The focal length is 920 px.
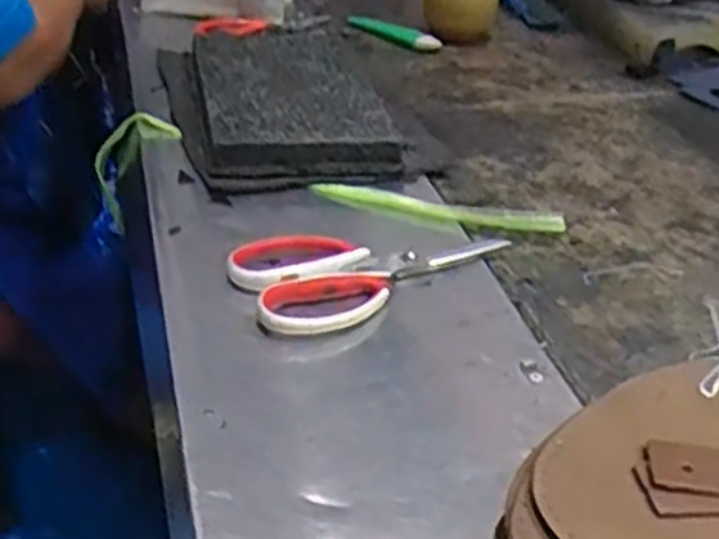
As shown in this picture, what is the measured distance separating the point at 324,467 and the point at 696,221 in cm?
43.3

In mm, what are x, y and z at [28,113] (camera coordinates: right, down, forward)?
(-400, -188, 1112)

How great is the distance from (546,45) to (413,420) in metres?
0.720

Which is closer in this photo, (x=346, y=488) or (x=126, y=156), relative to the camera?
(x=346, y=488)

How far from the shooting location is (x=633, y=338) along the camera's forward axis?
64.5 cm

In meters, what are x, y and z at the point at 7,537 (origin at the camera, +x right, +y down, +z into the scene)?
(-0.542, 0.412, 1.413)

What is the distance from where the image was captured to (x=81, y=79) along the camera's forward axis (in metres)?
1.152

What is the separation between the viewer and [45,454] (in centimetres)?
145.7

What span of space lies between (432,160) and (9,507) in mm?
994

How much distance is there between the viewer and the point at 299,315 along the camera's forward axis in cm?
61.3

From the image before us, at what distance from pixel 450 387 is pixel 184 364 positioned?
0.539ft

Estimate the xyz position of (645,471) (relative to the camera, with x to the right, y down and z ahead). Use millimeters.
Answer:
(127, 90, 408)

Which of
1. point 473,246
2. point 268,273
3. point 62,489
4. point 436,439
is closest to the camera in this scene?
point 436,439

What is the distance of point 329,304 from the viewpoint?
2.049ft

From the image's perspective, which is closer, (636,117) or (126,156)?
(126,156)

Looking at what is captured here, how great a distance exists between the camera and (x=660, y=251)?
735mm

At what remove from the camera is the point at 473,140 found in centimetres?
87.5

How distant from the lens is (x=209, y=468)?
1.588 ft

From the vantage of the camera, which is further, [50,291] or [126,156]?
[50,291]

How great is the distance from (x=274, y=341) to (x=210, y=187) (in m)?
0.200

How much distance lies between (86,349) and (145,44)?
0.354m

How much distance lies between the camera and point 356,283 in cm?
64.0

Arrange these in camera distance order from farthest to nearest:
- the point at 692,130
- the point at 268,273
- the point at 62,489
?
the point at 62,489
the point at 692,130
the point at 268,273
